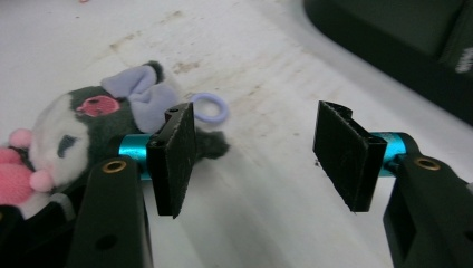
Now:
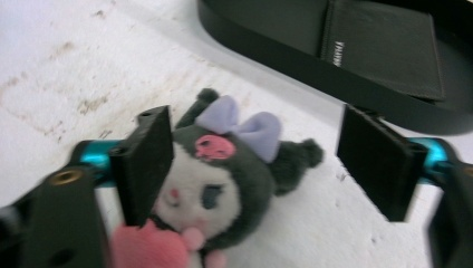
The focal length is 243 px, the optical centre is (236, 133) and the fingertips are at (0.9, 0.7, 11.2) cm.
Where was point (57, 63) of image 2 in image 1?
[166, 27]
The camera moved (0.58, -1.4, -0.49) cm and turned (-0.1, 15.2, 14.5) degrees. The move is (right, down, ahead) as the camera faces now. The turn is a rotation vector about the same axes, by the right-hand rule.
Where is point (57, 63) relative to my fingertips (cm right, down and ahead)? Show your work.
In image 1: (166, 27)
Lens distortion: small
Without the rotation = (166, 27) rotated by (0.1, -15.2, -14.5) degrees = (59, 44)
Parallax in y = 44 - 63 = -19 px
Pixels from centre = 44 - 133 = -89 px
Depth = (focal length * move down - pixels from centre * move ahead) / parallax = (243 * (-1.4) - (-89) * (-0.49)) / (-19) = (-340.2 - 43.61) / (-19) = -383.81 / (-19) = 20.2 cm
Right of the camera = (x - centre x) * depth / focal length = (57 - 236) * 20.2 / 243 = -14.9 cm
Down from the camera = (y - centre y) * depth / focal length = (63 - 133) * 20.2 / 243 = -5.8 cm
From the fingertips = (right, down, depth) - fingertips = (-14.9, -5.8, 20.2) - (0.9, 0.7, 11.2) = (-15.8, -6.5, 9.0) cm
Between the fingers? no
